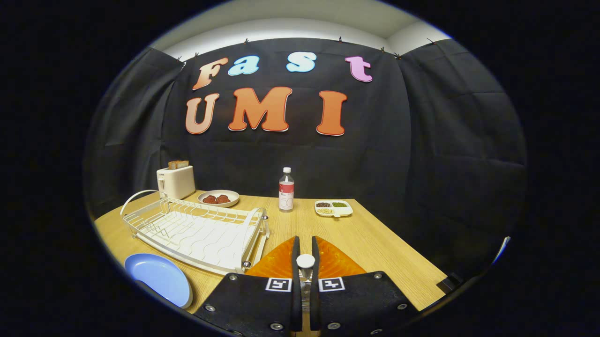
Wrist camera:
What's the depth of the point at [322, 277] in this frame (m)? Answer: 0.072
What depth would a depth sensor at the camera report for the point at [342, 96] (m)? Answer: 0.730
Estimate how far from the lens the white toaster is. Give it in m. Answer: 0.492
